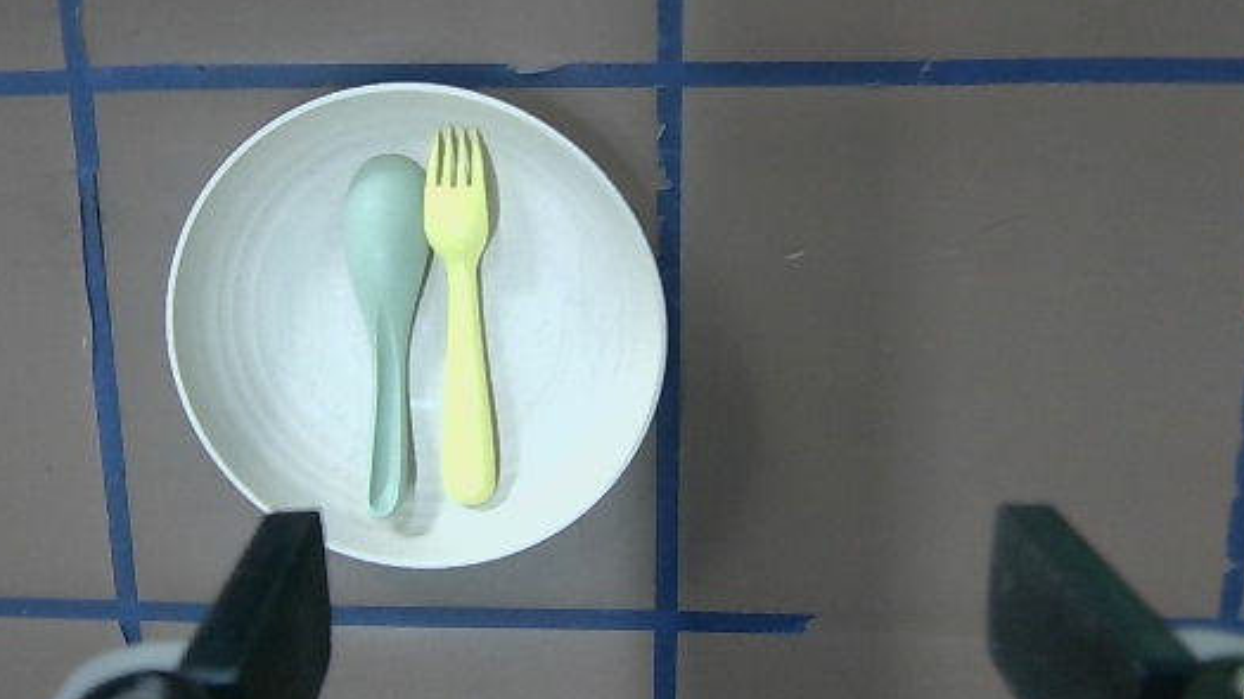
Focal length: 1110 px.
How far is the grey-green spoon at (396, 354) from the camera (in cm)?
46.6
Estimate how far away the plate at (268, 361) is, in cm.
43.6
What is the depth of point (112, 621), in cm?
49.6
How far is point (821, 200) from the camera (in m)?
0.445
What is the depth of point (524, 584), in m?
0.484
